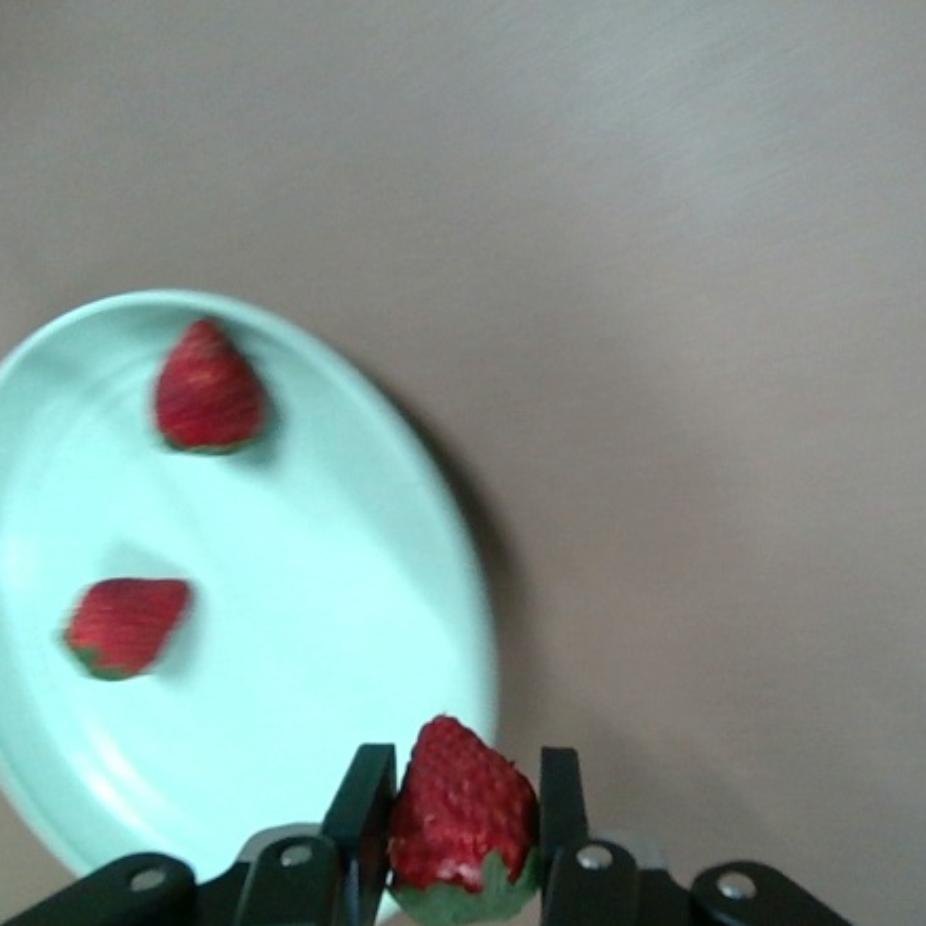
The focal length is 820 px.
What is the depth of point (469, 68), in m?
0.207
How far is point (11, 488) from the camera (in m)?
0.269
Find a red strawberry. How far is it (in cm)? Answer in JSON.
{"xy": [463, 819], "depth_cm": 14.1}
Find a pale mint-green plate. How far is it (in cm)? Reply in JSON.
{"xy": [323, 614], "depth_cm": 24.7}
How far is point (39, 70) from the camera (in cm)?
25.4
